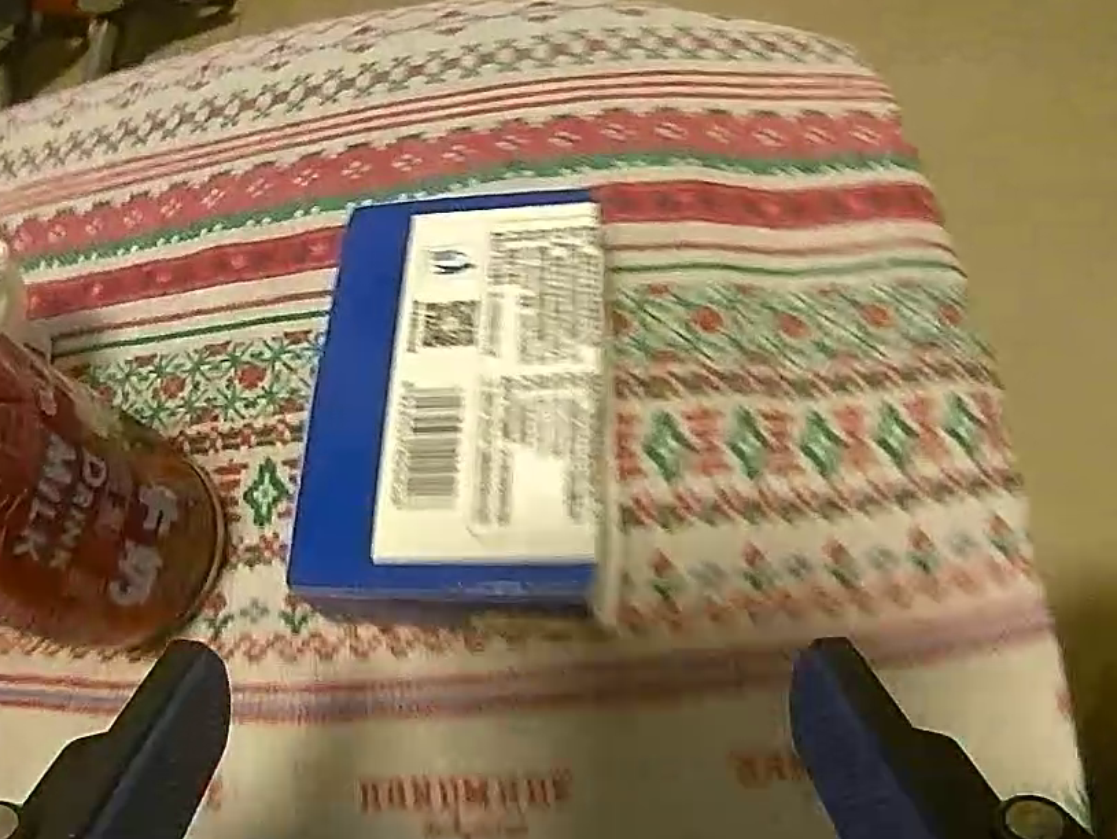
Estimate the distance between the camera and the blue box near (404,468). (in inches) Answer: 5.9 inches.
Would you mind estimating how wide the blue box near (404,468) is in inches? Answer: 2.2 inches.
